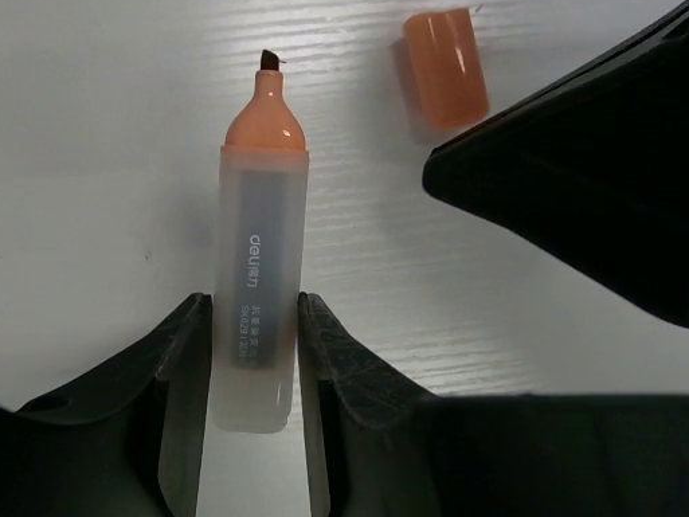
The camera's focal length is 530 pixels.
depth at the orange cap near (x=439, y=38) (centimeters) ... 18
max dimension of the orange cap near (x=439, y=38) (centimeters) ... 4
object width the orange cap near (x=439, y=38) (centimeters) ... 2
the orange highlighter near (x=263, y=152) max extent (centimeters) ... 10
